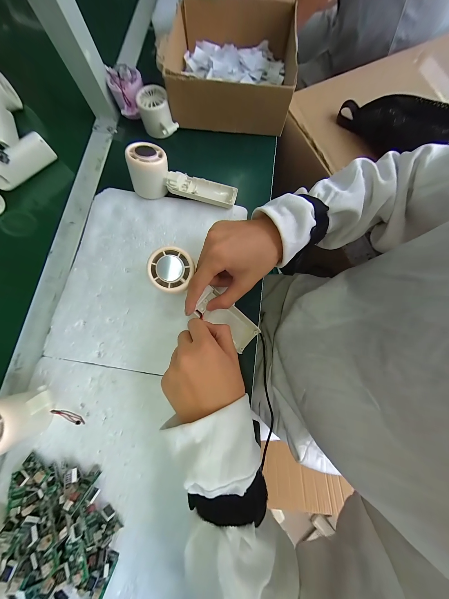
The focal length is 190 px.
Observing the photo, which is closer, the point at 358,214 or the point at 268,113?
the point at 358,214

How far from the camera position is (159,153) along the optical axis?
0.28m

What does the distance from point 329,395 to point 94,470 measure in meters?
0.29

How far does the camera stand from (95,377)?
25.4 cm

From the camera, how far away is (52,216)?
38.6 centimetres

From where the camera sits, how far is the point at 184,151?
14.69 inches

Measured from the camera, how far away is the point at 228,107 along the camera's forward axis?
31.1cm

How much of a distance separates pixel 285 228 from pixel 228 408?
0.19 meters

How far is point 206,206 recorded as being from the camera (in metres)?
0.31

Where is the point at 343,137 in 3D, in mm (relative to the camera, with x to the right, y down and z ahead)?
(230, -312, 370)

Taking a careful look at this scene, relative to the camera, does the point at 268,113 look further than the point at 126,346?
Yes

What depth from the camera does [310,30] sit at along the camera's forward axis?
0.58 m

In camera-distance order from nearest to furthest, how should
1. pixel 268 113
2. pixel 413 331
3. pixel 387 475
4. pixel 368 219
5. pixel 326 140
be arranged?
pixel 387 475, pixel 413 331, pixel 368 219, pixel 268 113, pixel 326 140

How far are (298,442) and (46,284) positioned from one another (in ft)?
1.56

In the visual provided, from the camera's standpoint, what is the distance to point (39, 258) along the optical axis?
1.288ft

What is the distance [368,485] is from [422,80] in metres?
0.76

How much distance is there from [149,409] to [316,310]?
0.29 metres

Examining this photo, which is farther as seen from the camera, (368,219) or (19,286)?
(19,286)

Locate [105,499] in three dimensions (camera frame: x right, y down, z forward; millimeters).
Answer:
(-137, 230, 221)

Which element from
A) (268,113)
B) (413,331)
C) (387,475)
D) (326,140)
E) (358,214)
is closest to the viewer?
(387,475)

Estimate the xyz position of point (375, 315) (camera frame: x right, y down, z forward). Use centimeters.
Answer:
(20.8, 2.1, 26.5)

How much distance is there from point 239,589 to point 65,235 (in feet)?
1.45

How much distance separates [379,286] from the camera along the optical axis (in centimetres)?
27.6
